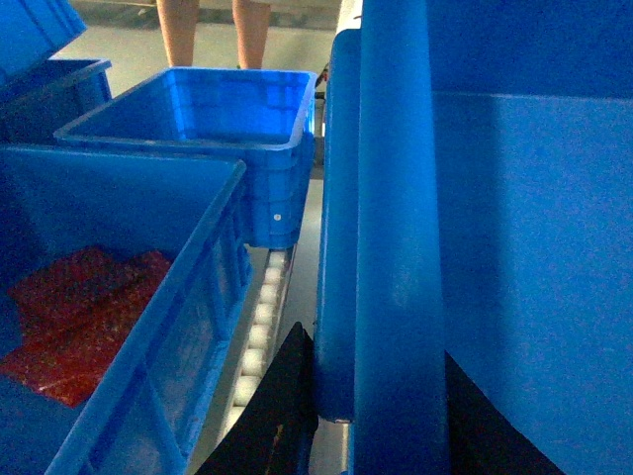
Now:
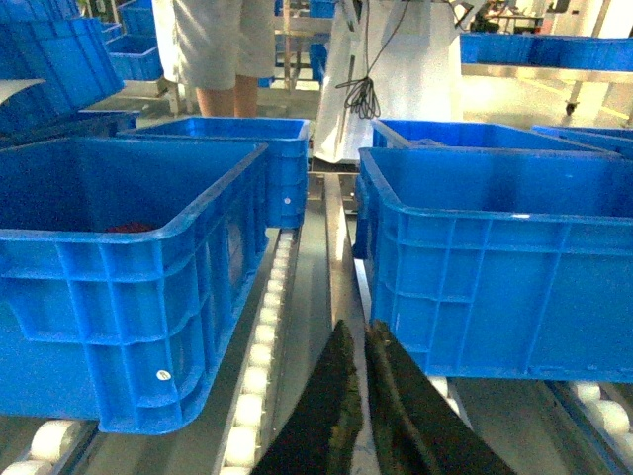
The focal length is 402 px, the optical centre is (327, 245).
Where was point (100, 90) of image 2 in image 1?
[47, 42]
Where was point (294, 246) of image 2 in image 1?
[284, 279]
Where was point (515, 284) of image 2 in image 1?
out of view
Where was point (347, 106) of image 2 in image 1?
hidden
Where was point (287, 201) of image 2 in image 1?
[277, 217]
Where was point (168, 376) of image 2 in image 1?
out of view
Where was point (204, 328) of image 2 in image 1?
out of view
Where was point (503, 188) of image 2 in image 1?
hidden
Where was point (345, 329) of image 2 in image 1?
on the gripper
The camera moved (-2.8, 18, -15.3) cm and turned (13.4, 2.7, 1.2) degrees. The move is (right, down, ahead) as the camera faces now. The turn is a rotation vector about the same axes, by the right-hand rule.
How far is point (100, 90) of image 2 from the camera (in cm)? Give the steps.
Match in image 1: (47, 42)
Lens distortion: small
Corrected for the turn = (47, 42) rotated by (-13.4, -2.7, -1.2) degrees = (40, 150)
Shift in x = 40 - 100 = -60 px
Pixels from centre = 40 - 327 = -287 px
Depth = (focal length × move right - pixels from centre × move ahead) / shift = (402 × (-2.8) - (-287) × (-15.3)) / (-60) = (-1125.6 - 4391.1) / (-60) = -5516.7 / (-60) = 91.9 cm
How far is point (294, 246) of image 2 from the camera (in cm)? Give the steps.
Match in image 1: (284, 279)
Lens distortion: small
Corrected for the turn = (284, 279) rotated by (-13.4, -2.7, -1.2) degrees = (264, 379)
Shift in y = 379 - 246 = 133 px
Pixels from centre = 379 - 245 = 134 px
Depth = (focal length × move down - pixels from centre × move ahead) / shift = (402 × 18 - 134 × (-15.3)) / 133 = (7236 - (-2050.2)) / 133 = 9286.2 / 133 = 69.8 cm
